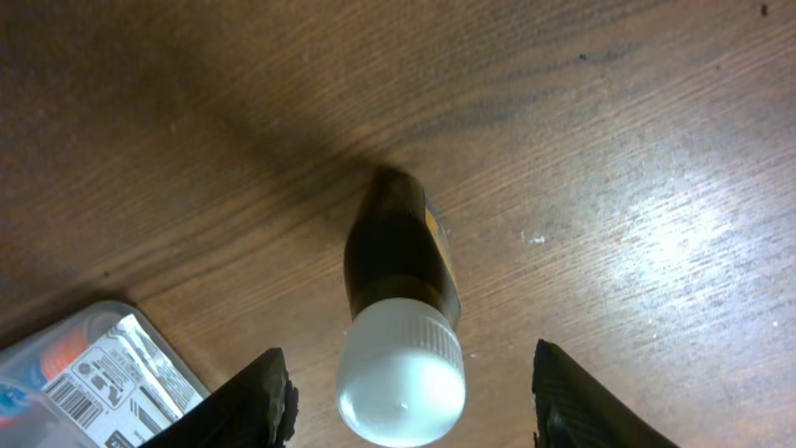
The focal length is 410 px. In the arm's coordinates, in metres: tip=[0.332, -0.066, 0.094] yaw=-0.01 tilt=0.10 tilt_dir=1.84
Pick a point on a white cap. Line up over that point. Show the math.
White cap: at (402, 368)
Spot straight below the gripper: (393, 370)
Error right in the image: about 0.002 m
Error up in the image: about 0.006 m
Image right, in the arm's axes = (cos(yaw), sin(yaw)) = (cos(-0.01), sin(-0.01)) = (1.000, -0.010)
Image up, in the arm's axes = (-sin(yaw), cos(yaw)) = (0.010, 1.000)
Move = error right * image right + error up * image up = 0.002 * (1.000, -0.010) + 0.006 * (0.010, 1.000) = (0.002, 0.006) m
Target = tip + move = (0.332, -0.066) + (0.002, 0.006) = (0.334, -0.060) m
Length of the move = sqrt(0.002^2 + 0.006^2) = 0.006 m
Lined up already (within 0.02 m)? 0.006 < 0.02, so yes
